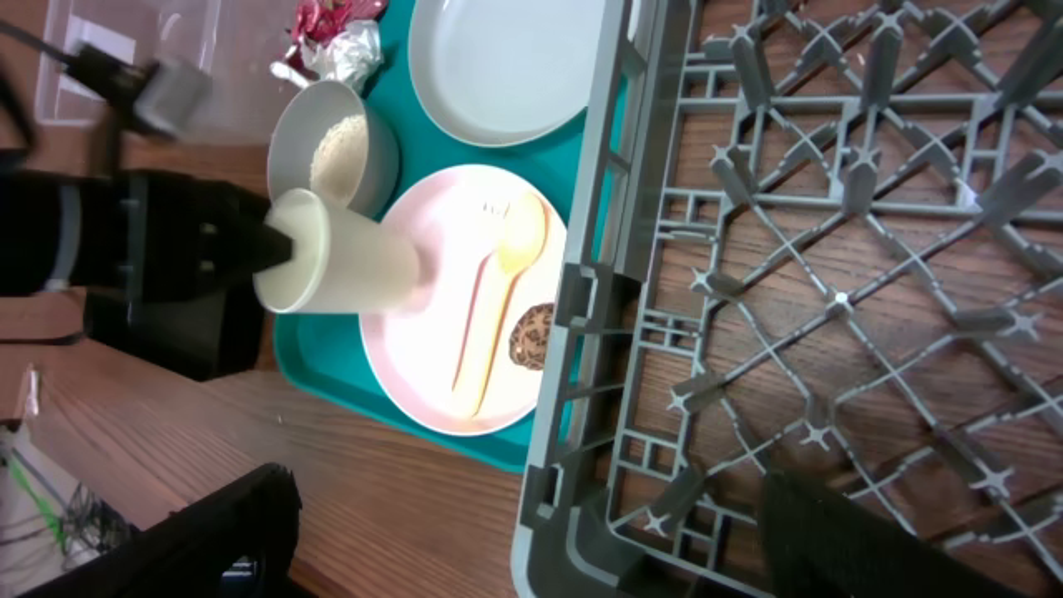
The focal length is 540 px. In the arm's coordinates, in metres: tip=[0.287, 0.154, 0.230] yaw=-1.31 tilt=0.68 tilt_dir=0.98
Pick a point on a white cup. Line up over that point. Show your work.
White cup: at (349, 273)
Going straight down, the gripper lands at: (708, 394)
Offset right in the picture ≈ -0.206 m
Offset up in the picture ≈ 0.063 m
Picture right, in the arm's axes = (cos(yaw), sin(yaw)) = (cos(-1.31), sin(-1.31)) = (0.258, -0.966)
Picture up, in the arm's axes = (-sin(yaw), cos(yaw)) = (0.966, 0.258)
Move = offset right * picture right + offset up * picture up = -0.206 * (0.258, -0.966) + 0.063 * (0.966, 0.258) = (0.008, 0.215) m
Goal = tip + move = (0.287, 0.154) + (0.008, 0.215) = (0.295, 0.369) m
Length of the move = sqrt(0.008^2 + 0.215^2) = 0.215 m
Lined up already (within 0.02 m)? 0.215 >= 0.02, so no
